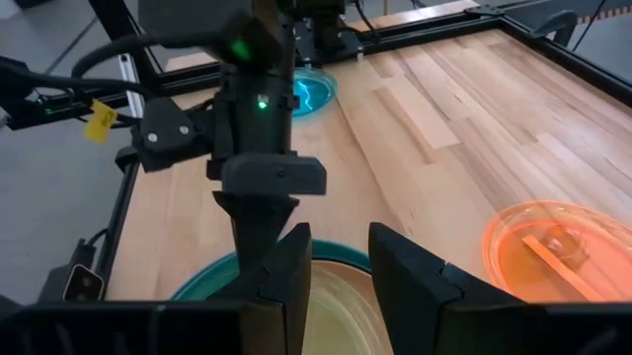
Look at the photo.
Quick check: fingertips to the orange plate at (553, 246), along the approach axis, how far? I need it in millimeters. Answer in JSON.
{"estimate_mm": 187}
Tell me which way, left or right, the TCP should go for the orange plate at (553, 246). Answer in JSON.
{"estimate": "right"}
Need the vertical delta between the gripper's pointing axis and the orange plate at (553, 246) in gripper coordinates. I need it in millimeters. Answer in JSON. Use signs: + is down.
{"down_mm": 123}
